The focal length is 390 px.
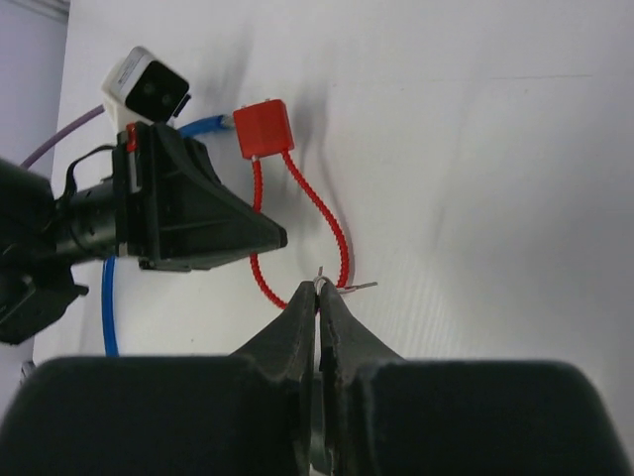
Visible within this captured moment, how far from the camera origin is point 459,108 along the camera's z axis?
0.674 ft

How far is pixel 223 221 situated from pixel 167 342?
0.219 m

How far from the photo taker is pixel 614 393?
0.157 metres

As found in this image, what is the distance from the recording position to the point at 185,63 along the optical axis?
404 mm

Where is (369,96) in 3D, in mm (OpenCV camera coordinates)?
(31, -92, 245)

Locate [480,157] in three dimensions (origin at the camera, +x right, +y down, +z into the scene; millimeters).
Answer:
(82, -44, 197)

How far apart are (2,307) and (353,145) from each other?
0.279 meters

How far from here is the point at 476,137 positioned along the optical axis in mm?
199

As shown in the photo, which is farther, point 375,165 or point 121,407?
point 375,165

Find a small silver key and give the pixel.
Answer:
[346,288]

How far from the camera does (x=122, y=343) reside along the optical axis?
48.6cm

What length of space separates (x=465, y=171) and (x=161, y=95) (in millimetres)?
226

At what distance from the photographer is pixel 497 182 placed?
0.628 feet

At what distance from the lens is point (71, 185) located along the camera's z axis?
29.5 centimetres

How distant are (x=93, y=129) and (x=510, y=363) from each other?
0.686m

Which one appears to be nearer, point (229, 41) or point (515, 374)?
point (515, 374)

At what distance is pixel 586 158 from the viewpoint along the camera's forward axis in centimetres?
16.7

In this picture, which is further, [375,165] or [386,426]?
[375,165]
